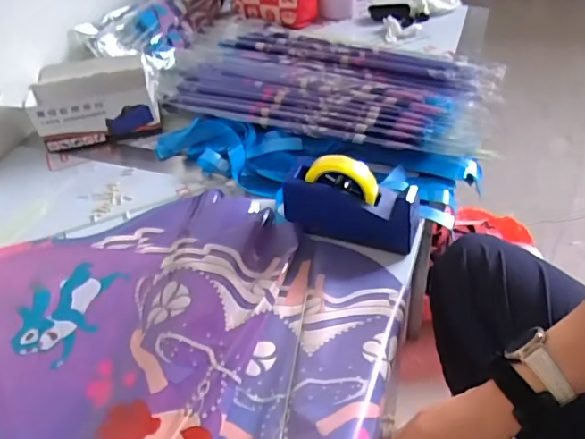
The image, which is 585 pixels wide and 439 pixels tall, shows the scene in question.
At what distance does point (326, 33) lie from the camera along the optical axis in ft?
4.363

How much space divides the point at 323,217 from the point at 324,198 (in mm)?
34

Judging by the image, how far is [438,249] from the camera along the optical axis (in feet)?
3.962

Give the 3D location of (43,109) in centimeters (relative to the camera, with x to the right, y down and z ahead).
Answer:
(-44.3, -19.8, 99.2)

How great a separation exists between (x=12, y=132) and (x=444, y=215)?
832 mm

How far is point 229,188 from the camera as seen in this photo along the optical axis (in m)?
0.935

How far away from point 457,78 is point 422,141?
28.3 cm

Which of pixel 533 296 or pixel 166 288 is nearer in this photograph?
pixel 533 296

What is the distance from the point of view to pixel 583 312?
43.1 cm

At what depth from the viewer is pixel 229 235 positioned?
0.851 meters

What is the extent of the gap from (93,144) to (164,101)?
160 mm

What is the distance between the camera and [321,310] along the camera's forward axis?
72.0 centimetres

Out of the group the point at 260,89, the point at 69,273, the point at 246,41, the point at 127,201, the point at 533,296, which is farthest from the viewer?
the point at 246,41

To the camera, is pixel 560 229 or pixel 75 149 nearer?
pixel 75 149

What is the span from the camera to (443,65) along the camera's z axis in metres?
1.095

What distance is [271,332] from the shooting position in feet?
2.310

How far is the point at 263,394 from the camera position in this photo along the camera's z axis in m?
0.645

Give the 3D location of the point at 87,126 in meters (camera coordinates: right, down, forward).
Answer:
(-0.383, -0.176, 1.033)

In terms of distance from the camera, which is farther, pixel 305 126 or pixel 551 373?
pixel 305 126

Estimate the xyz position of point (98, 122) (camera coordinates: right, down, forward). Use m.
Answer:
(-0.360, -0.184, 1.028)

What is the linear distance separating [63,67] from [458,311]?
0.909 meters

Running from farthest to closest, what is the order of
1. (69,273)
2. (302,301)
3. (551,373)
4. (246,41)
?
(246,41)
(69,273)
(302,301)
(551,373)

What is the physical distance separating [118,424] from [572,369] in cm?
48.7
